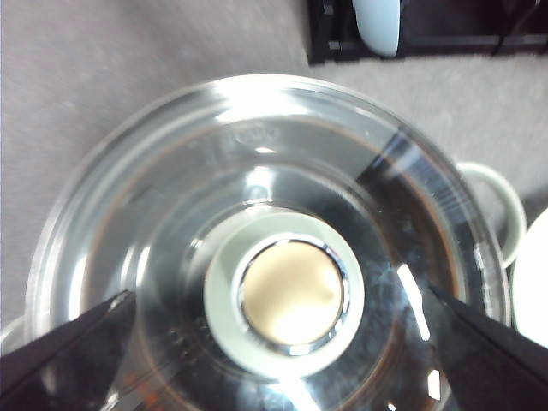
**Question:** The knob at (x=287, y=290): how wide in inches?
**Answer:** 1.5 inches.

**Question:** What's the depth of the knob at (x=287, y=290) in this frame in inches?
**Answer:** 5.8 inches.

